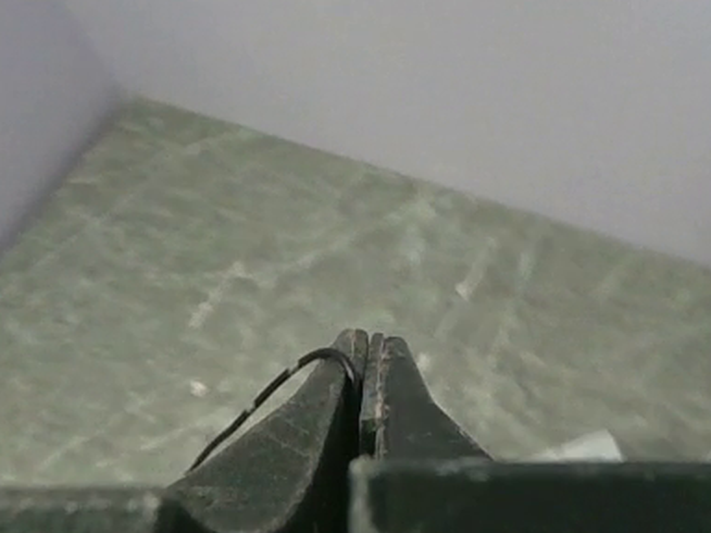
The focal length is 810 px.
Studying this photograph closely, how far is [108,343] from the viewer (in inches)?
31.14

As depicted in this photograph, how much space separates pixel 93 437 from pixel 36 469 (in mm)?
58

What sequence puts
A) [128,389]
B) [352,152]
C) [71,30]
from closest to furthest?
[128,389], [352,152], [71,30]

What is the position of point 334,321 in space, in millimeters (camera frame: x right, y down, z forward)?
(-18, 49, 728)

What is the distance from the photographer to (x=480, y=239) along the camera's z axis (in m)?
0.721

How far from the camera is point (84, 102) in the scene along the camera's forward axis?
3.165 feet

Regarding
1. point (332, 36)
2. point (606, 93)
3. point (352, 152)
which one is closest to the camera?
point (606, 93)

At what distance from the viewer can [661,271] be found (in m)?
0.649

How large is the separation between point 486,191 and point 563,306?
0.450 feet

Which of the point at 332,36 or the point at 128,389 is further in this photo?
the point at 128,389

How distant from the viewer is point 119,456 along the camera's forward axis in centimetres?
72.0

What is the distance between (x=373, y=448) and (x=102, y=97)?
96.6 cm

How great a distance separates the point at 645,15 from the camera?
18.75 inches

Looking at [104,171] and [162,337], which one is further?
[104,171]

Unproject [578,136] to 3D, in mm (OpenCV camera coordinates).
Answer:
(171, -100, 601)

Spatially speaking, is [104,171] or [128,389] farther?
[104,171]

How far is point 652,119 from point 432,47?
6.91 inches

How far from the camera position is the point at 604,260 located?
0.671m

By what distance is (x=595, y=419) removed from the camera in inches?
23.82

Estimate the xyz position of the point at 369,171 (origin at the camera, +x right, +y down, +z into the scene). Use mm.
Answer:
(15, -96, 805)

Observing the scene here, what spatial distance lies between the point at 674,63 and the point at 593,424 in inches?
10.72

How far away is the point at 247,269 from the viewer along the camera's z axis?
786 millimetres

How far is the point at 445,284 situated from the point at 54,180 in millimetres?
512
